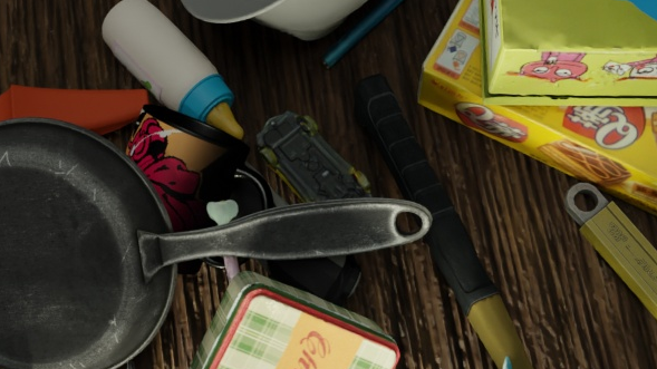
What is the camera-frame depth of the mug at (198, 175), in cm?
73.2
